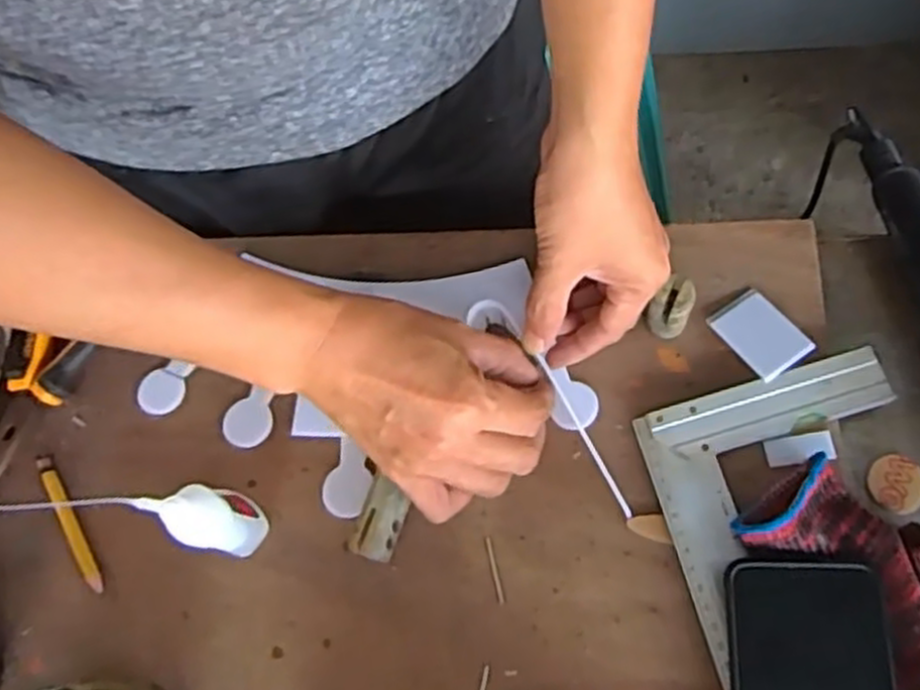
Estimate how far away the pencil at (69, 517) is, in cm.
48.3
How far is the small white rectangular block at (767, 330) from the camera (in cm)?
49.3
